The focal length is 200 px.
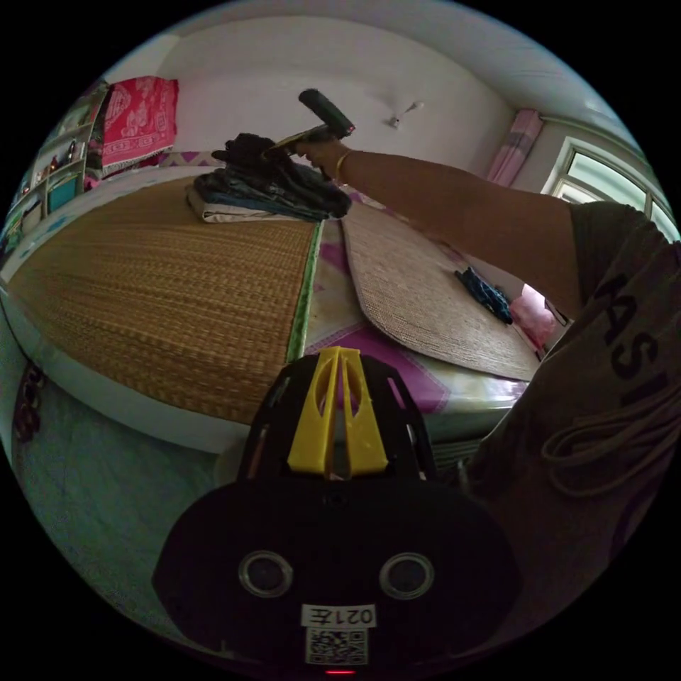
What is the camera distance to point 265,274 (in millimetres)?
310

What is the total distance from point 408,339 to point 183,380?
34.6 centimetres

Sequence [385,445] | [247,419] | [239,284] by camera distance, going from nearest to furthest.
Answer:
[385,445], [247,419], [239,284]

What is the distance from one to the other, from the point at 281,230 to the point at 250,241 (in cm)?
12.3

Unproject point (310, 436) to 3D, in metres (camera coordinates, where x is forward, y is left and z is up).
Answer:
(0.071, 0.013, -0.033)

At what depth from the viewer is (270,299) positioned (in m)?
0.275

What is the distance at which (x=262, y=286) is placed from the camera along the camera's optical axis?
0.287m

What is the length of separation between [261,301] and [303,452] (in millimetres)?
245

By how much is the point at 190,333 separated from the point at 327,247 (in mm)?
457

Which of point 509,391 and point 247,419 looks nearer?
point 247,419

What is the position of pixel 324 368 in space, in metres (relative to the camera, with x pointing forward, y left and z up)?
(0.106, 0.010, -0.011)

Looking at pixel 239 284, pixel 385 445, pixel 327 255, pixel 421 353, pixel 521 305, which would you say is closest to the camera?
pixel 385 445

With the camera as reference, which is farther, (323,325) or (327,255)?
(327,255)

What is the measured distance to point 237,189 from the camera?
1.237 ft

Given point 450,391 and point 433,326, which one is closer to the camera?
point 450,391

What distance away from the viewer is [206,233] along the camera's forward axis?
341 millimetres

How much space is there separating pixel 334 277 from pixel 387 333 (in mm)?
184

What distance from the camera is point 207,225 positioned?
36.4 cm

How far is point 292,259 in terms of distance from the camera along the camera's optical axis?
376mm

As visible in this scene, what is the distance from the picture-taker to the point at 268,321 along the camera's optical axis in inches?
9.67

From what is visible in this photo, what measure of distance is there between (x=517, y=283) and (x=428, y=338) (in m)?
1.683

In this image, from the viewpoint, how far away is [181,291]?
219 mm

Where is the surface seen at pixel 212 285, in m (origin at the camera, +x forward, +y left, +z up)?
(0.248, 0.191, 0.090)
